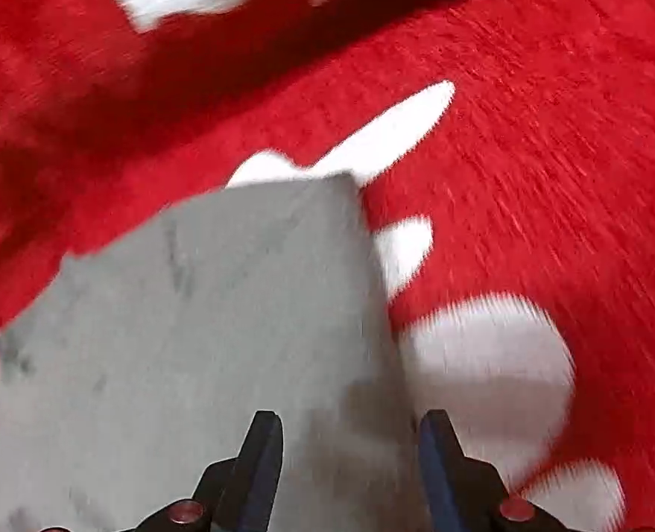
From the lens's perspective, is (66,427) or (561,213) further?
(66,427)

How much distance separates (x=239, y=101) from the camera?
21.4 cm

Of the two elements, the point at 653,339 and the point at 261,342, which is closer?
the point at 653,339

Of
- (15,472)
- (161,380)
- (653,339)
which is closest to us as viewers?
(653,339)

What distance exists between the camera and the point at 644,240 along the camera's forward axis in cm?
11.6

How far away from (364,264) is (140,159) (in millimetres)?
150

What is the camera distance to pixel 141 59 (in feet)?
0.58

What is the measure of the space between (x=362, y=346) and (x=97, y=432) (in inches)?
6.09

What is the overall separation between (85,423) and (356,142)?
0.20m

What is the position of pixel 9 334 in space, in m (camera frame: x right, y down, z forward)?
(-0.243, 0.046, 0.284)

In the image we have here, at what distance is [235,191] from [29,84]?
0.11 meters

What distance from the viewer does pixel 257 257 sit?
0.19 meters

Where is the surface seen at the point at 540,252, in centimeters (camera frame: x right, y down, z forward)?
(6.6, -0.5, 13.2)

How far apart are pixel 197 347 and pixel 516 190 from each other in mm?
139

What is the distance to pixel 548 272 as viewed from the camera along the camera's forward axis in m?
0.13

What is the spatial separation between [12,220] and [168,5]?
0.542 feet

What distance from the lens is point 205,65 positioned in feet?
0.64

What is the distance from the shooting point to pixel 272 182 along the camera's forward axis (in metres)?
0.19

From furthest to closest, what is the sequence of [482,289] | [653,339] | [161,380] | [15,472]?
[15,472] → [161,380] → [482,289] → [653,339]

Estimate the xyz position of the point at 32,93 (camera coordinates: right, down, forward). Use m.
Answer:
(-0.137, -0.083, 0.170)

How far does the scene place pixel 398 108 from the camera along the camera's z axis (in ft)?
0.56

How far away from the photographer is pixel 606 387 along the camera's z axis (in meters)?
0.11

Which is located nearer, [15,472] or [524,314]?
[524,314]
